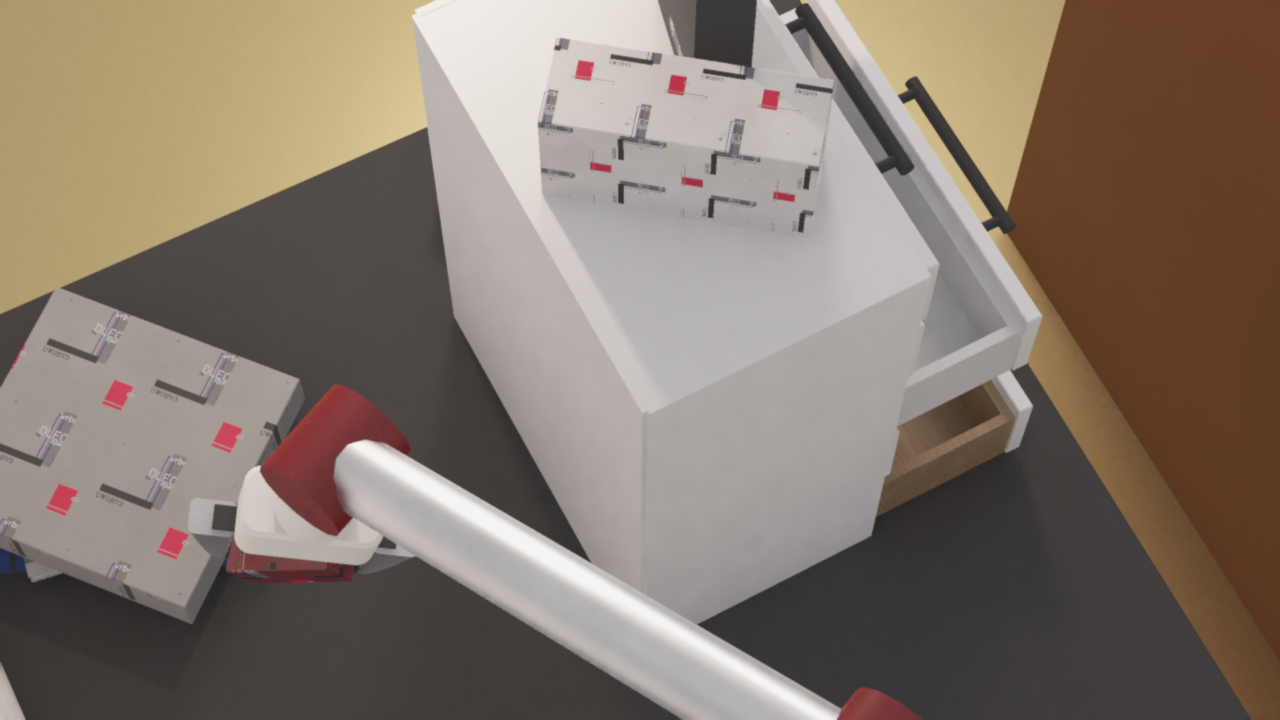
Give me the range from the camera to the box at pixel (683, 136). Measure in m. Just the number.

1.58

Guess how far the surface at (778, 24) is from the lens. Measure in m. Just the number.

1.73

How far is the surface at (850, 503) from where the picture was taken, in m? Just the number.

1.96

If you measured from the camera, would the surface at (29, 51) or the surface at (507, 520) be closer?

surface at (507, 520)

Estimate how far from the lens the surface at (30, 439) is. Measure in m. Just the number.

2.02

